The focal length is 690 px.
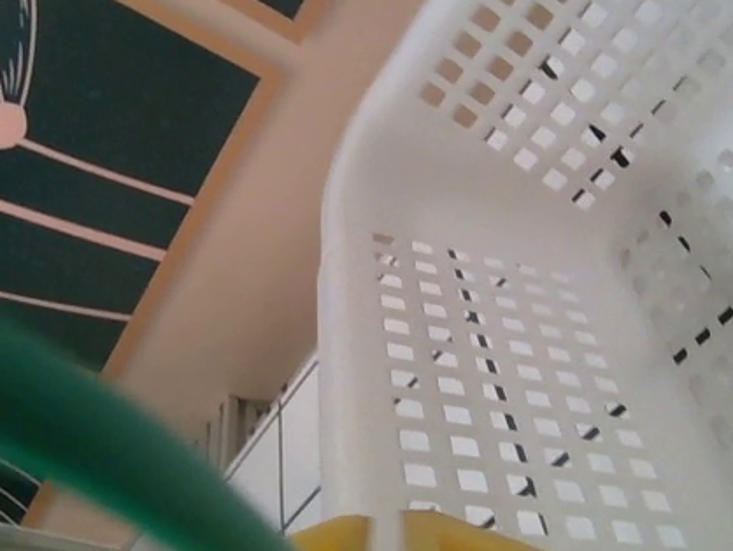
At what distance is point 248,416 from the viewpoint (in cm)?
62.0

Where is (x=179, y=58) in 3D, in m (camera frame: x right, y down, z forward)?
(-0.117, -0.135, 0.436)

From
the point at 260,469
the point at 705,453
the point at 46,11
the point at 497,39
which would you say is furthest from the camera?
the point at 260,469

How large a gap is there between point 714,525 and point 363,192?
151 mm

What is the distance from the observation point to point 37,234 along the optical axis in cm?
50.5

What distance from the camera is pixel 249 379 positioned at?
24.26 inches

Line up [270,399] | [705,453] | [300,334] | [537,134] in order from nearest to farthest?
[705,453] < [537,134] < [300,334] < [270,399]

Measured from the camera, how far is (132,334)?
0.57 m

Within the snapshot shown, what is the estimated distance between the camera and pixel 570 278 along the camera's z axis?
261 millimetres

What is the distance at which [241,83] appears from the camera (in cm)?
44.9

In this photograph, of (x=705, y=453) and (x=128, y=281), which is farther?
(x=128, y=281)

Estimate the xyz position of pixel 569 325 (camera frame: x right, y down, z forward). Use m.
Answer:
(0.072, 0.018, 0.245)

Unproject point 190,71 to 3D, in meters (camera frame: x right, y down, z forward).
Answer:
(-0.111, -0.129, 0.441)

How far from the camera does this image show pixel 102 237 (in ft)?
1.68

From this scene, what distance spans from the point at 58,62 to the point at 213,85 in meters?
0.09

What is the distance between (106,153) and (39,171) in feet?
0.16

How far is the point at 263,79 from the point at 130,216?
0.472 ft

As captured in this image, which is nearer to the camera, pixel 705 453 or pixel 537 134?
pixel 705 453

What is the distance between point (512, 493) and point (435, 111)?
0.13 m

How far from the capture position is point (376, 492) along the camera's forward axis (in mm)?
163

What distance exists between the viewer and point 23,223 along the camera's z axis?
0.50 m

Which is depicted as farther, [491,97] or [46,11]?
[46,11]

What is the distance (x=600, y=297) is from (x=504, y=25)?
0.10 meters
